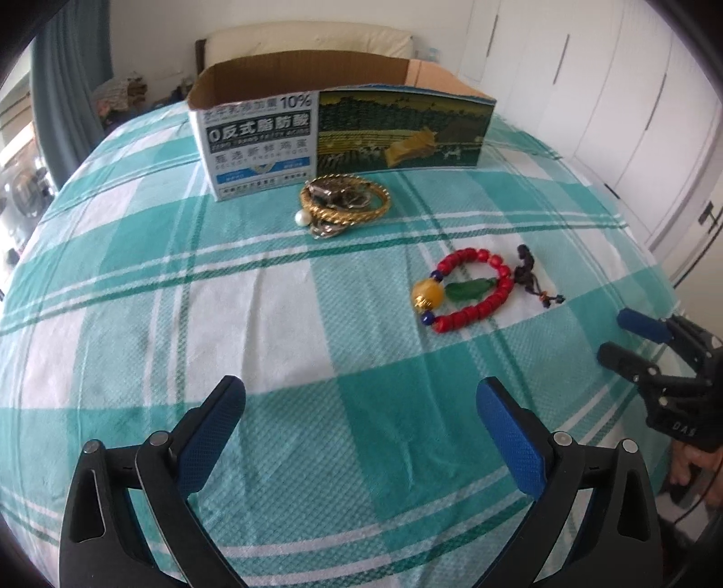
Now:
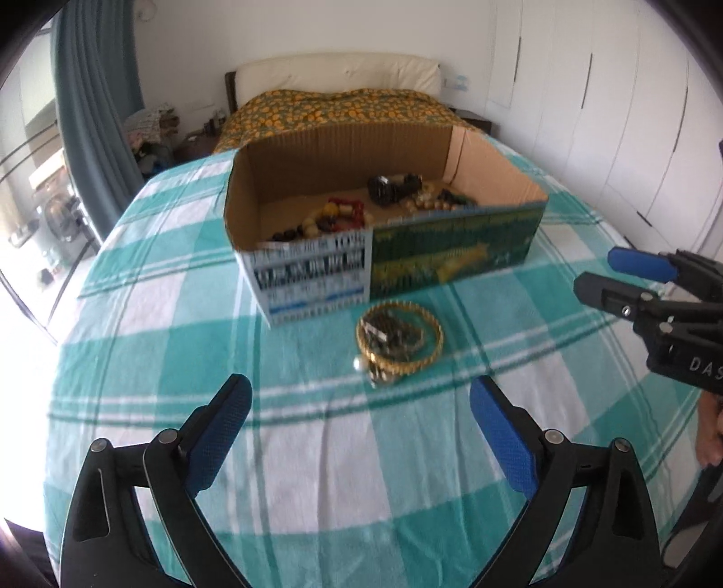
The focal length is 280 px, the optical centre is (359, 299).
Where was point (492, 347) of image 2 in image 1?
[445, 216]
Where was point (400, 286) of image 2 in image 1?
[347, 161]
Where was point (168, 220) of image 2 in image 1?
[132, 148]
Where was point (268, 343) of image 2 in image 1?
[212, 212]
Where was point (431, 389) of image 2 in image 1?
[379, 242]
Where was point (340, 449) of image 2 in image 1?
[274, 295]
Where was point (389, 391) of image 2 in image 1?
[332, 242]
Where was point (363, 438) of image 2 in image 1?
[301, 284]
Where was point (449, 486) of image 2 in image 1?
[406, 341]
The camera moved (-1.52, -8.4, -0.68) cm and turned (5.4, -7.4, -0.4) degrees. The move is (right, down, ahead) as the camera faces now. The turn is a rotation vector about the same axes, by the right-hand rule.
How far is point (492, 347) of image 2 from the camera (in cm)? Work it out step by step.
Same point in image 1: (445, 216)
Lens distortion: too large to triangulate
Estimated depth ≈ 20.8 cm
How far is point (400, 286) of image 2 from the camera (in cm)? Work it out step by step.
Same point in image 1: (347, 161)
Lens distortion: too large to triangulate
Estimated depth ≈ 23.3 cm
